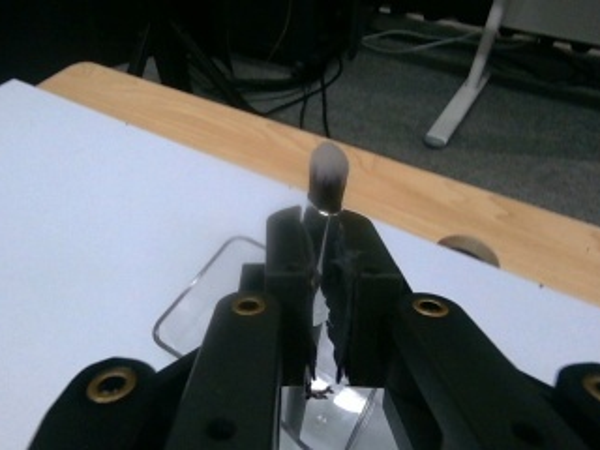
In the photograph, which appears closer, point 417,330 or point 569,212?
point 417,330

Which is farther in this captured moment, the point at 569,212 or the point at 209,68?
the point at 209,68

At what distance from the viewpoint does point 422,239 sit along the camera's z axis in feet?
1.038

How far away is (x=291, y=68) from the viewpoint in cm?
160.8

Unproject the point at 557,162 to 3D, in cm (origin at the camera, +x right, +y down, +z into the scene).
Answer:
(81.3, -19.9, 133.6)

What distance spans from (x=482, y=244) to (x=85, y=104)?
1.513 feet

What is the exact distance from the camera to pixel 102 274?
11.64 inches

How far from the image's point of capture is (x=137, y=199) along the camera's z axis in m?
0.346

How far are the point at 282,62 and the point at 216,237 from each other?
145.2 centimetres

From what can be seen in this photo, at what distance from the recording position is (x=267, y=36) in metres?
1.408

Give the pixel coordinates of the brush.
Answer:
[327, 177]

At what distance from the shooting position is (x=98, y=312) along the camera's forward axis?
0.276 metres

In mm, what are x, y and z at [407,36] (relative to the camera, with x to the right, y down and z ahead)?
(479, -844, 1849)

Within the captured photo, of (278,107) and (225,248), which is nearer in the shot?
(225,248)

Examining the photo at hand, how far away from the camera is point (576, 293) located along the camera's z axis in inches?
12.23

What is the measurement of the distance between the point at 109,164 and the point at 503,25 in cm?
146.3

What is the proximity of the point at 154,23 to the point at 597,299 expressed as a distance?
1435mm

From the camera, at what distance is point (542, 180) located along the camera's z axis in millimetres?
1280
